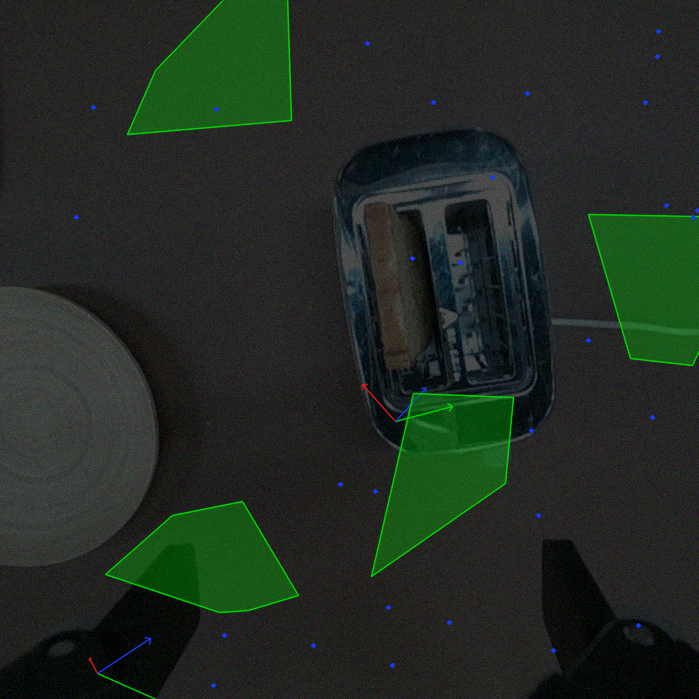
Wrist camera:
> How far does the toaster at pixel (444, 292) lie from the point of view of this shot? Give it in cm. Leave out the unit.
45.0
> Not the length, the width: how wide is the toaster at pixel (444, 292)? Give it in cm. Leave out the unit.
15.4
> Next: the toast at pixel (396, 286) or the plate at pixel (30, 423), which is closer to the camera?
toast
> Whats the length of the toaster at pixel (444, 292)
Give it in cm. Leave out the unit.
24.6
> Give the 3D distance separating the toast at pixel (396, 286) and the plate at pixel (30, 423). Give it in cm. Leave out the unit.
50.5
